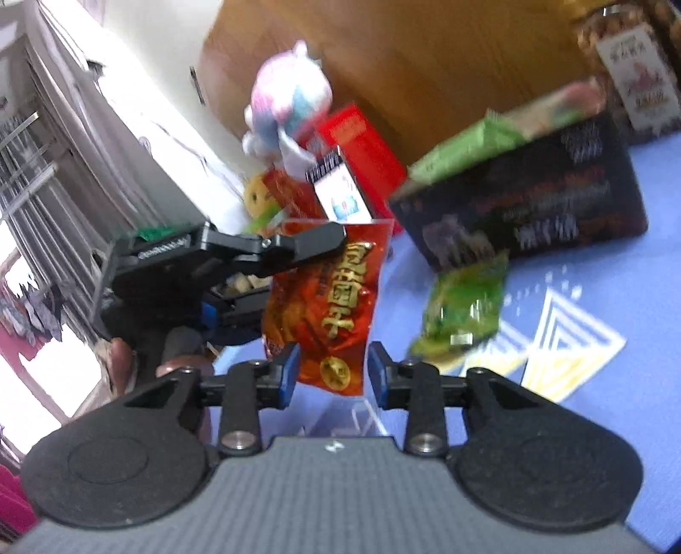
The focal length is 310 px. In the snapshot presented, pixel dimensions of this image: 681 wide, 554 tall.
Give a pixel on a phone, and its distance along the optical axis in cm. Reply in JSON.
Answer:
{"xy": [341, 192], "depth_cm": 41.8}

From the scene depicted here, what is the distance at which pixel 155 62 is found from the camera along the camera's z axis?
2.113 feet

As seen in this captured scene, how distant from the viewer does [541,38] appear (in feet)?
0.763

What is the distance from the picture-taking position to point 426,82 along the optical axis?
377 millimetres

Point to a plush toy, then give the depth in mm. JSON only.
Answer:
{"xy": [290, 107], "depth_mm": 391}

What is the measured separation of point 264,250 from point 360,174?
11.94 inches

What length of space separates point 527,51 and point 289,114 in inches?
13.07

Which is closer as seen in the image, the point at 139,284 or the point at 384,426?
the point at 139,284

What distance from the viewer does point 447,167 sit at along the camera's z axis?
0.206 m

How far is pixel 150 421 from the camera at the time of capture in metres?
0.053

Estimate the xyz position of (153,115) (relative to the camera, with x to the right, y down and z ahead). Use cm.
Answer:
(-51.4, -44.9, 72.4)

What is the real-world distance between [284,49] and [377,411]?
55.9cm

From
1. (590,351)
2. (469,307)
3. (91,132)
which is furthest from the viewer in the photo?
(91,132)

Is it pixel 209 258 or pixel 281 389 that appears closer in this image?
pixel 281 389

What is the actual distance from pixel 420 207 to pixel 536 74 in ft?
0.869

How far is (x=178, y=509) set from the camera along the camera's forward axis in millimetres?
34

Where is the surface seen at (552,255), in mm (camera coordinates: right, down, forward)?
(155, -11, 183)

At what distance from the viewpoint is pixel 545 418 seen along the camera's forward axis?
0.179 ft

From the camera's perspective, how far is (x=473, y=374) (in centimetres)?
8.6

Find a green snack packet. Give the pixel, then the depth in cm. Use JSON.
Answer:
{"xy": [464, 309], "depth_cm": 20.5}

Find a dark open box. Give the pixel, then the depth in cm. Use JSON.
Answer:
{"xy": [553, 200], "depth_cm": 16.2}

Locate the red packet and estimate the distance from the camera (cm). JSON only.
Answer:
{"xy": [328, 303], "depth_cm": 15.9}
